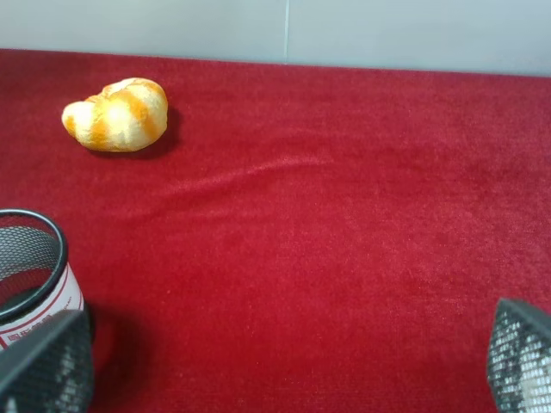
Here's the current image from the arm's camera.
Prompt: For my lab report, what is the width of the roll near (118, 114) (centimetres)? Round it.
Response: 10 cm

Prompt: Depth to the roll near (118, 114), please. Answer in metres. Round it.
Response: 0.52 m

